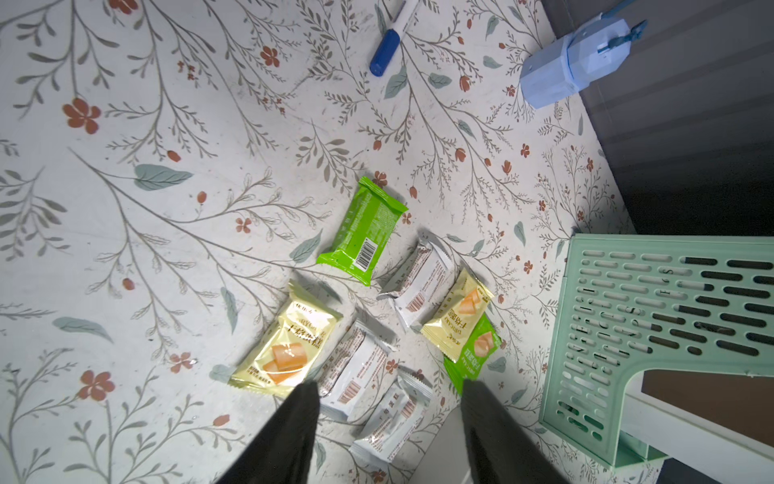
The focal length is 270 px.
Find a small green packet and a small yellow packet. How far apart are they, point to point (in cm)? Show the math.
Small green packet: at (375, 210), depth ~ 24.7 cm
Small yellow packet: at (447, 330), depth ~ 28.3 cm
Offset in the image plane ~ 13.5 cm
Depth offset = 28.3 - 24.7 = 3.6 cm
Total distance = sqrt(offset in the image plane**2 + depth offset**2) = sqrt(13.5**2 + 3.6**2) = 14.0 cm
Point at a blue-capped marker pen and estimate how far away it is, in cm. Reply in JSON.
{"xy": [391, 41], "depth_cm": 24.9}
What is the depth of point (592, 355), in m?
0.35
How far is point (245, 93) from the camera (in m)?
0.21
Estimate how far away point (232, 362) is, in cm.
21.4
